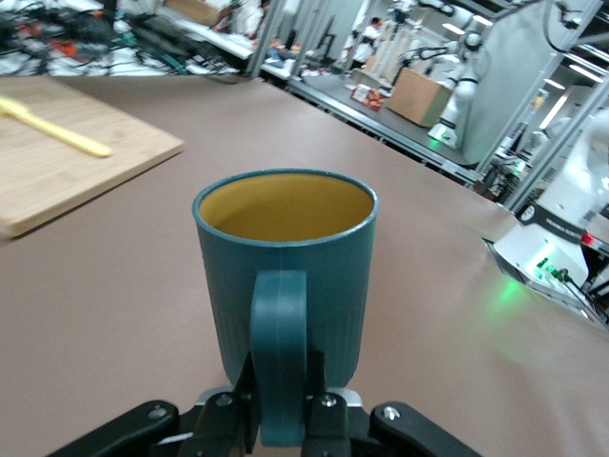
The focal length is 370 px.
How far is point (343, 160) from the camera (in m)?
0.999
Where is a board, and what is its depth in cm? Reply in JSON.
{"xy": [38, 180], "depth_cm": 35.9}
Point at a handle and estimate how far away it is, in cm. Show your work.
Position in the image: (278, 334)
Endpoints: (251, 358), (306, 358)
Apparent size = 306 - 251 = 55 px
Actual size ≈ 1.7 cm
Distance from the camera = focal length * actual size / apparent size = 370 * 1.7 / 55 = 11.4 cm
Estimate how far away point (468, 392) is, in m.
0.394
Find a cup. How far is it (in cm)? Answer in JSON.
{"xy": [286, 258], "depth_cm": 11.8}
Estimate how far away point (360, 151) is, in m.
1.182
